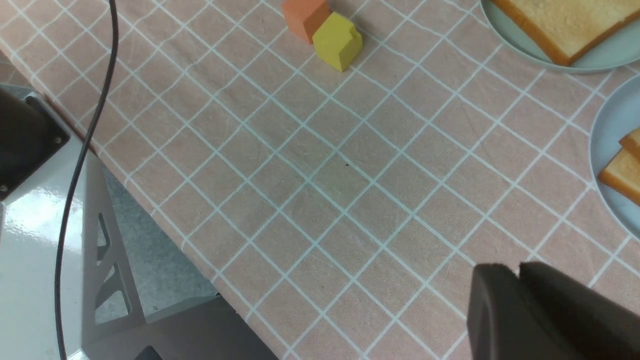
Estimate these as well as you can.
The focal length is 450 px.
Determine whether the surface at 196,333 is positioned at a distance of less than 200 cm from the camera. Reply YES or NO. YES
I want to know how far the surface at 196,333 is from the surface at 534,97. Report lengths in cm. Straight line: 53.3 cm.
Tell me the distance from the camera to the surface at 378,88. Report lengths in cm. Somewhere near 45.8 cm.
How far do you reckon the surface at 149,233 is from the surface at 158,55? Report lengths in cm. Estimated: 86.3 cm.
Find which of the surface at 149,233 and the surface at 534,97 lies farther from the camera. I think the surface at 149,233.
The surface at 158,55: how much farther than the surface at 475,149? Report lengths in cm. The surface at 158,55 sits 9.2 cm further back.
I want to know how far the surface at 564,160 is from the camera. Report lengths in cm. About 40.7 cm from the camera.
